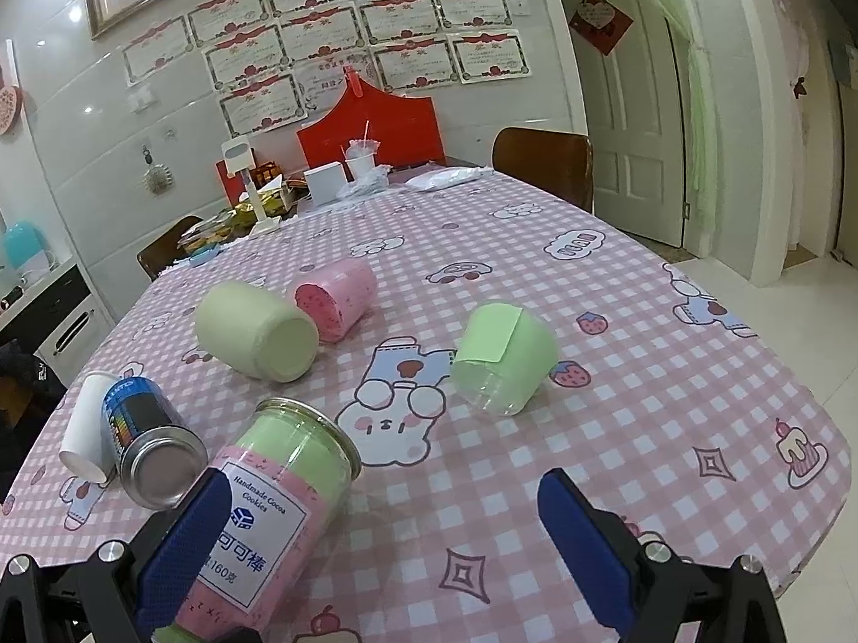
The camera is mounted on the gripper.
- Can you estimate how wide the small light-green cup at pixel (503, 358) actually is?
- 56 millimeters.
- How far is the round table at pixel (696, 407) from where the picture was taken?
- 183 millimeters.
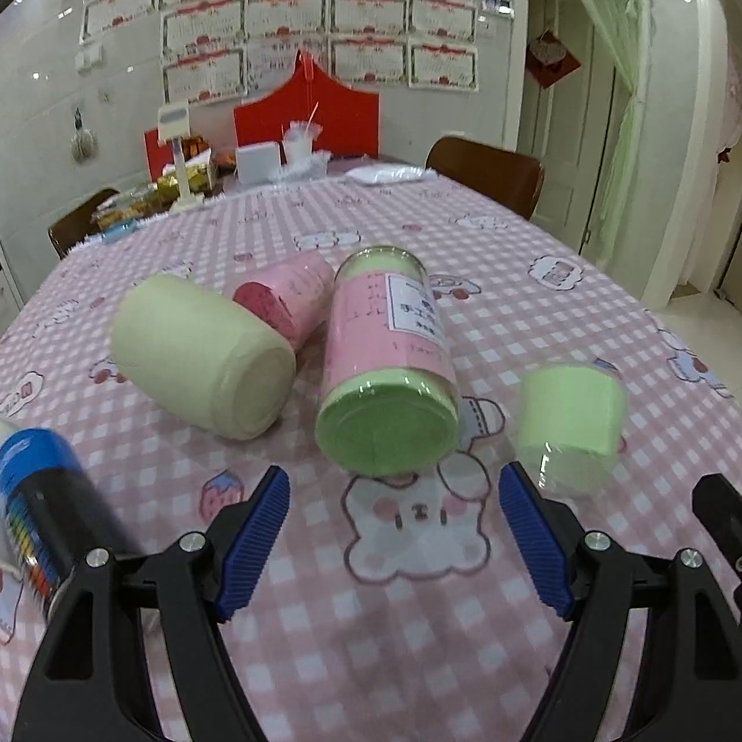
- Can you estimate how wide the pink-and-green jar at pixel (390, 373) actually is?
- 58 millimeters.
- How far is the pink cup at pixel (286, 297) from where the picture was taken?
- 205 millimeters.
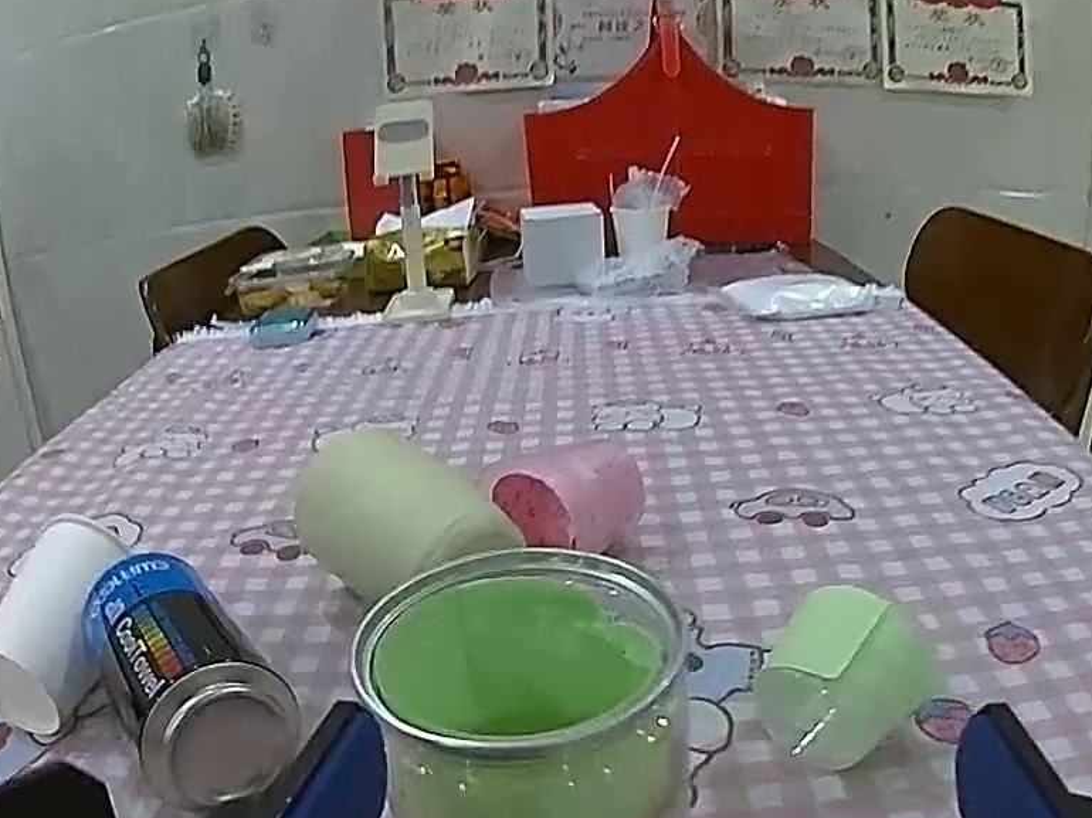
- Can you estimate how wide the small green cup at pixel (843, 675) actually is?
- 68 millimeters.
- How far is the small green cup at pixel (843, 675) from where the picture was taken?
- 284 millimeters.
